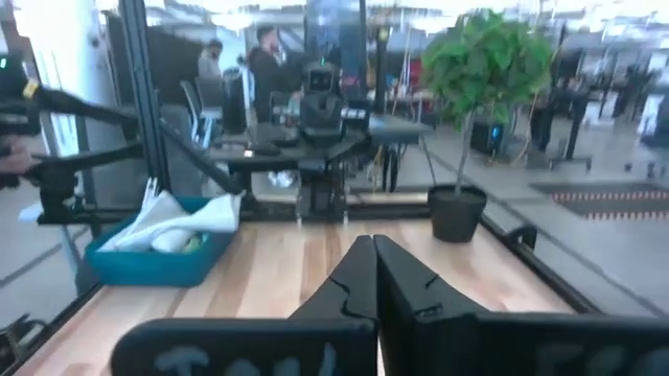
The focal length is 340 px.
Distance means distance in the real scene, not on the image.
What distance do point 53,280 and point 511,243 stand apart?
2.595 metres

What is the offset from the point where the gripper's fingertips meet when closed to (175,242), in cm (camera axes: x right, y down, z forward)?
(-26.3, 6.4, 42.2)

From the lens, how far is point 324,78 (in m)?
0.626

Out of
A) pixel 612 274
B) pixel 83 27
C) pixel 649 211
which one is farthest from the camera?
pixel 83 27

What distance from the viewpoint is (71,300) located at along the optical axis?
19.77 inches

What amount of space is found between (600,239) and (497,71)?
8.780 feet

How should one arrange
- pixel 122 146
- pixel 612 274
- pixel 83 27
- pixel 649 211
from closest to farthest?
1. pixel 122 146
2. pixel 612 274
3. pixel 649 211
4. pixel 83 27

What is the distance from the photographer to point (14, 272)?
7.114ft

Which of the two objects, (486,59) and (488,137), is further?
(488,137)

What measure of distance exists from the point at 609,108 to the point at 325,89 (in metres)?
4.987

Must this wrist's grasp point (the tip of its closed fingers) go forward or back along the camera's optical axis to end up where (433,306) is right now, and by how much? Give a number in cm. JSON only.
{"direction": "back", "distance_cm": 4.7}

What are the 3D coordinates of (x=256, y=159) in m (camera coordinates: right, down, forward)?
(-0.250, -0.097, 1.073)

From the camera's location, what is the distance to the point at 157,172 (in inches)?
29.64

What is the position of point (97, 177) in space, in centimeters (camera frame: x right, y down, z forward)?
(-62.0, -3.4, 87.6)

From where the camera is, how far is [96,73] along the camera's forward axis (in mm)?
3682

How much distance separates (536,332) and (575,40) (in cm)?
513.0

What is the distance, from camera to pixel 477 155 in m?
4.668

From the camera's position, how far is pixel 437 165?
4100 millimetres

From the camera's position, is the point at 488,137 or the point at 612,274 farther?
the point at 488,137

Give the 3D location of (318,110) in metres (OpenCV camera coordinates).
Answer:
(-0.031, -0.139, 0.592)

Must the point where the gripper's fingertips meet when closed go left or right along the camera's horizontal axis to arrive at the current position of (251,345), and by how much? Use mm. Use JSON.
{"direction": "left", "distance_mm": 19}

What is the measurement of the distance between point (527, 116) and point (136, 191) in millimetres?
4800

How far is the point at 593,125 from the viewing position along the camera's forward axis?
4252 mm

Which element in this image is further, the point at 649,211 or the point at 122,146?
the point at 649,211

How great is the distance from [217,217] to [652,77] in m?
5.478

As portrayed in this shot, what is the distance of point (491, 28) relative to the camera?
20.56 inches

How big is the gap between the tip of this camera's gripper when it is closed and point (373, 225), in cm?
67.0
